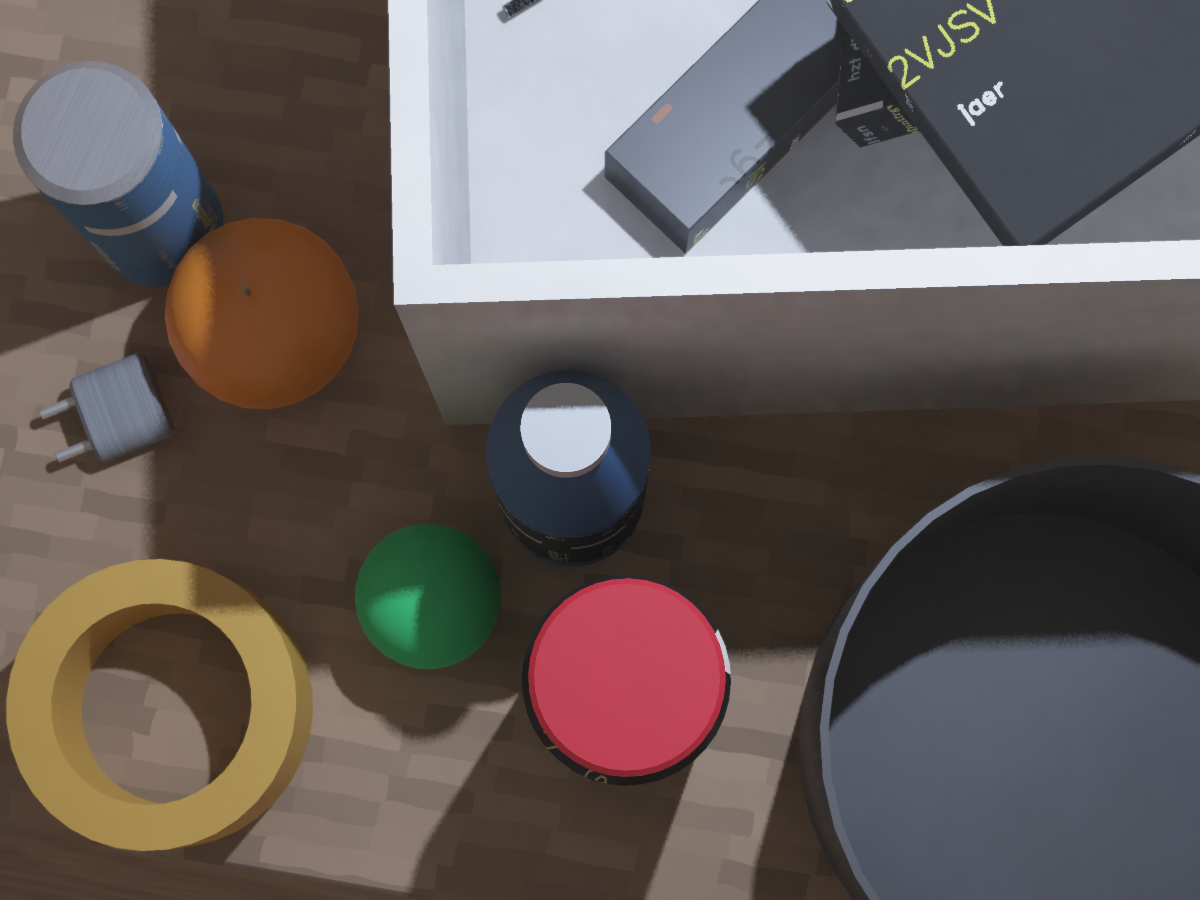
* **the point at x=399, y=327 z distance from camera:** 88.2 cm.
* **the jar at pixel x=626, y=680 → the point at x=551, y=100 length:** 29.1 cm.
* **3D distance between the can at pixel x=115, y=169 and the plug at pixel x=116, y=409:** 13.5 cm.
* **closer: the can at pixel x=115, y=169 or the point at x=1187, y=231:** The can at pixel x=115, y=169.
